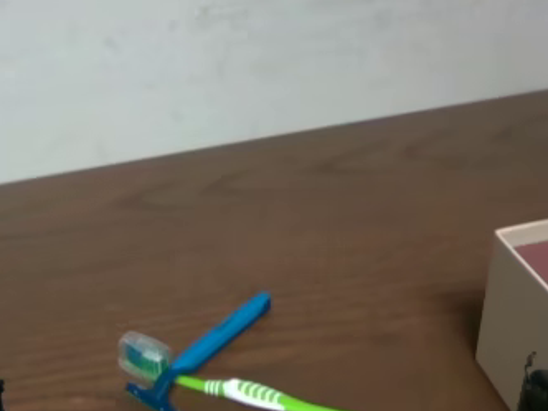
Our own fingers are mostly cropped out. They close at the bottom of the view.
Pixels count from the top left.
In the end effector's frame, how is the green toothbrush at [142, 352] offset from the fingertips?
Left: 6.5 centimeters, then down: 14.3 centimeters, then forward: 17.9 centimeters.
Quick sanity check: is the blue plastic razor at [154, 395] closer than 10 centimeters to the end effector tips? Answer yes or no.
No.
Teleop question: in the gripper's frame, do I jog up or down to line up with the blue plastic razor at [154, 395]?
Down.
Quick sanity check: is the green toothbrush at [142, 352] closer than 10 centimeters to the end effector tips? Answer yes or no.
No.
